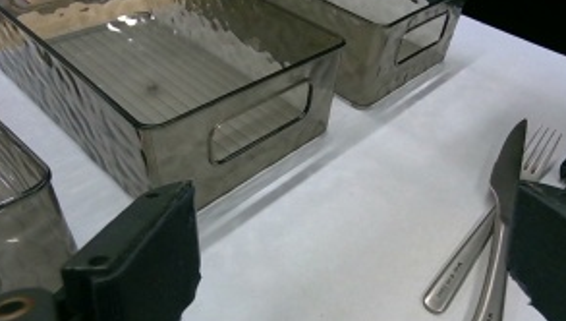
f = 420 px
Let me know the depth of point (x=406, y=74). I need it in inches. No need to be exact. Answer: 15 inches
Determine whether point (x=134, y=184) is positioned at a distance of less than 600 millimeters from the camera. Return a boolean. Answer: True
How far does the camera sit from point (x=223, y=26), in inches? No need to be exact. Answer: 15 inches
